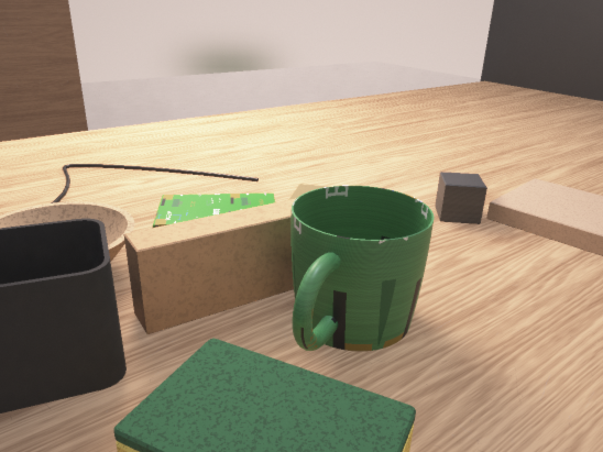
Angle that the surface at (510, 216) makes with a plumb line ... 0 deg
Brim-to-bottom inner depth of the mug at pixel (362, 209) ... 2.8 inches
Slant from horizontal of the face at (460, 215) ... 90 deg
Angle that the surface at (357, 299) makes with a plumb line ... 4 deg
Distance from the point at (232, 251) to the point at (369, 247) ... 3.7 inches
